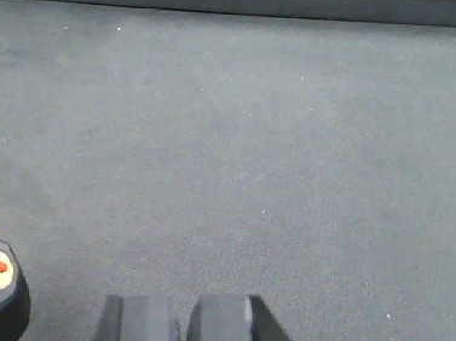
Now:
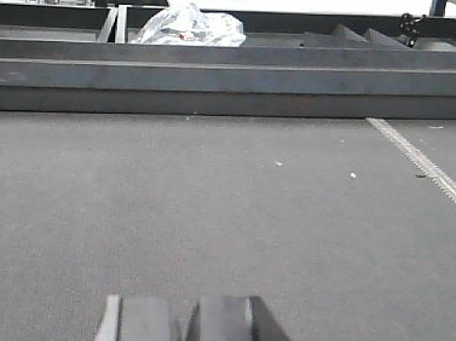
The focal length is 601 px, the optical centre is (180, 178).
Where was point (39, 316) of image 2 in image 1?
[266, 303]
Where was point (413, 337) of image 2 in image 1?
out of view
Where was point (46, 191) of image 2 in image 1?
[281, 130]
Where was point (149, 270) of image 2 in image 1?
[401, 261]
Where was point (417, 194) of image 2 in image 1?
out of view
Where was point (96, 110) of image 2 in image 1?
[345, 18]
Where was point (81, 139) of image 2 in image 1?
[325, 59]
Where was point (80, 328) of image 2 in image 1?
[313, 330]
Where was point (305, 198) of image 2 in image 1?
out of view
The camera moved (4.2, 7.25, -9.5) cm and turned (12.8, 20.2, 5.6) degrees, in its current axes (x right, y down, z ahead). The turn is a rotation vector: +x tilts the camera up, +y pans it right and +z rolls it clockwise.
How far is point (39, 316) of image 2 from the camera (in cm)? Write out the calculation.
Match in image 1: (266, 303)
Lens distortion: small
Without the rotation = (266, 303) rotated by (-12.8, -20.2, -5.6) degrees = (70, 456)
Shift in y = 456 - 316 = 140 px
Pixels from centre = 456 - 178 = 278 px
Depth = (focal length * move down - pixels from centre * move ahead) / shift = (601 * 7.25 - 278 * (-9.5)) / 140 = (4357.25 - (-2641)) / 140 = 6998.25 / 140 = 50.0 cm
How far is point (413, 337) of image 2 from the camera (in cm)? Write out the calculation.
Match in image 1: out of view, so can't triangulate
Estimated depth ~ 49.1 cm
